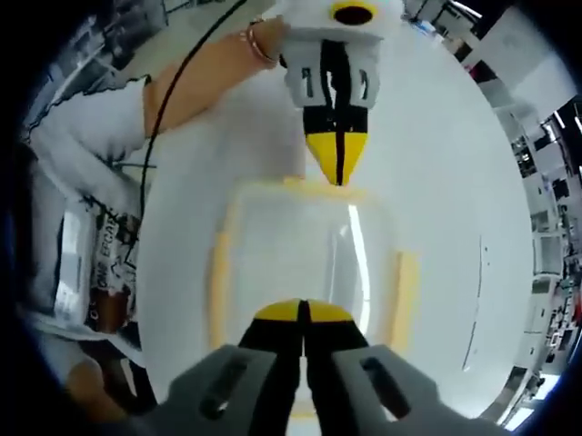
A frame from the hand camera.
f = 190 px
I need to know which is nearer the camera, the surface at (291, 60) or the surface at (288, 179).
the surface at (291, 60)

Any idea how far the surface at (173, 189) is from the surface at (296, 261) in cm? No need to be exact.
17 centimetres

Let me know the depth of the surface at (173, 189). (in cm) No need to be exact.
20 centimetres

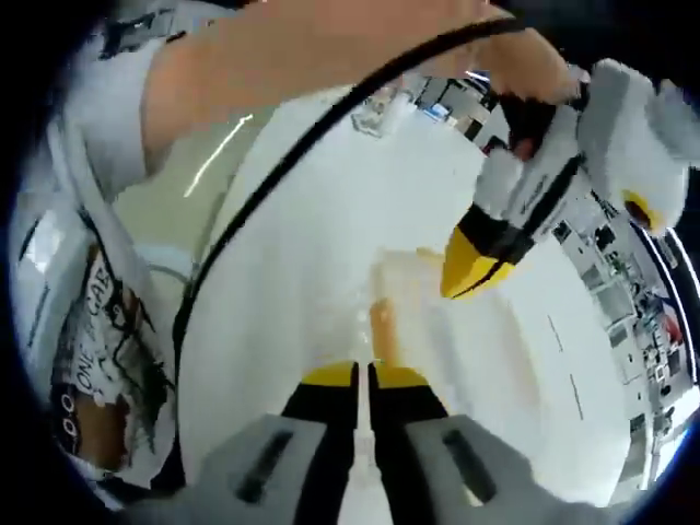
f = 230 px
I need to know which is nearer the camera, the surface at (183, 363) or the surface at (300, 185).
the surface at (183, 363)

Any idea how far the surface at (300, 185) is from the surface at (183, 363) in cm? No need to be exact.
16 centimetres

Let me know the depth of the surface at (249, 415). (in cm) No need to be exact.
8 centimetres

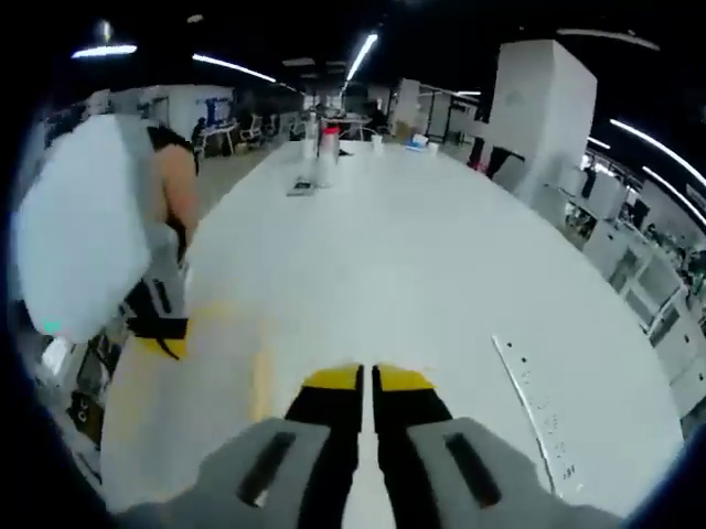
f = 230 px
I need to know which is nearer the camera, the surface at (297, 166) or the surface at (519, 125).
the surface at (297, 166)

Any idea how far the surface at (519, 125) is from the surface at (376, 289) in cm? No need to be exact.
307 centimetres

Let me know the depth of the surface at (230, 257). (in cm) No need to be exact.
39 centimetres

